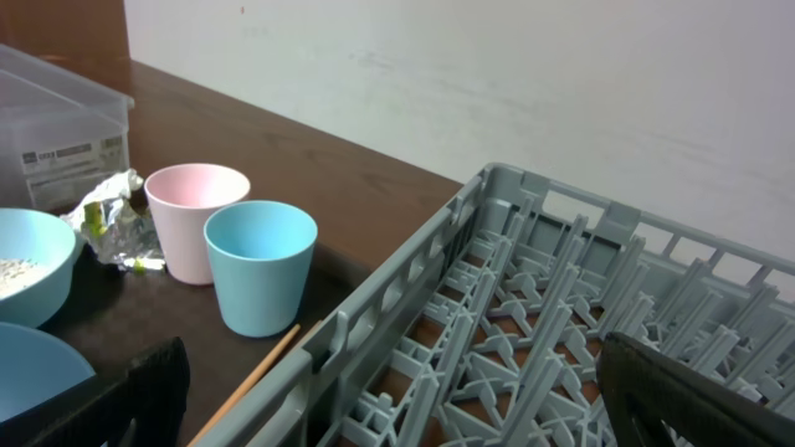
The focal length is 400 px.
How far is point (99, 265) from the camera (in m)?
0.34
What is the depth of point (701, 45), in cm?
44.8
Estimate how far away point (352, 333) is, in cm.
24.5
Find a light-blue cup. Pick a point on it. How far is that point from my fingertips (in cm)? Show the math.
Where the fingertips would meet: at (392, 369), depth ≈ 9.5 cm
Light-blue cup: at (261, 231), depth ≈ 31.7 cm
Forward = object depth - fingertip depth = 31.7 - 9.5 = 22.2 cm
Right of the fingertips ≈ -10.4 cm
Down from the fingertips ≈ -2.7 cm
Distance = √(forward² + right² + down²) = √(22.2² + (-10.4)² + (-2.7)²) = 24.7 cm
